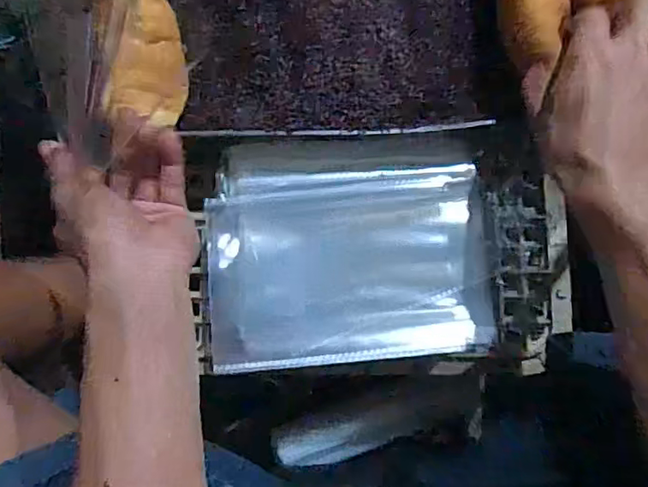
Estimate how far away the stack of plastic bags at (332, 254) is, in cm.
48.9
